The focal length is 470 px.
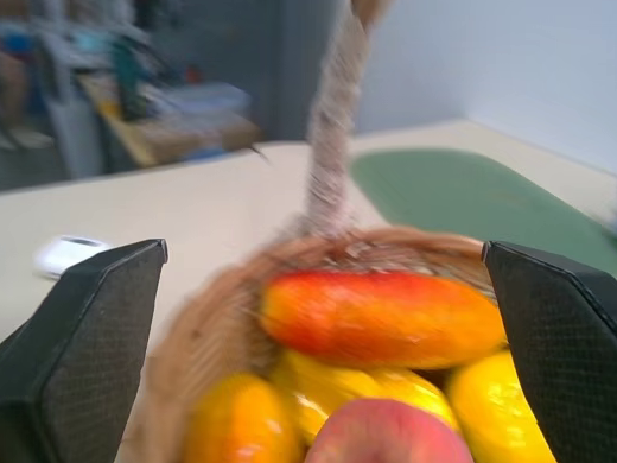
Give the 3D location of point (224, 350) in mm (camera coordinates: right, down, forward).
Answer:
(-36, 52, 203)

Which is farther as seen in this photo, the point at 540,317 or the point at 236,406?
the point at 236,406

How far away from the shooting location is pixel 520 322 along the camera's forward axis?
3.53 inches

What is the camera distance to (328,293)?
0.215 meters

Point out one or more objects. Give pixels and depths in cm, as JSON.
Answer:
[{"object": "peach", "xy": [387, 456], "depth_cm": 15.5}]

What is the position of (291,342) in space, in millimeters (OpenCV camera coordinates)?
(-8, 50, 215)

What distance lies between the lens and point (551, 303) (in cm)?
7.8

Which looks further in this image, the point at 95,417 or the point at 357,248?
the point at 357,248

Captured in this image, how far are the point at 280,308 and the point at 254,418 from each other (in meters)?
0.054

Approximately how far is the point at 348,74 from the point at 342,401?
14.0 centimetres

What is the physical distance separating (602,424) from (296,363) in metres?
0.168

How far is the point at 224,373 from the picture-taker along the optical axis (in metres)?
0.201

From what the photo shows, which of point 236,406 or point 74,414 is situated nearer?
point 74,414

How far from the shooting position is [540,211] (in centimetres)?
54.4

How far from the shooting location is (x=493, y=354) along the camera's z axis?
0.229m

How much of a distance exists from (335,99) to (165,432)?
0.469ft

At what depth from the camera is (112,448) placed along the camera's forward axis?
72mm

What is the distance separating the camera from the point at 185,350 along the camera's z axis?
0.180 metres
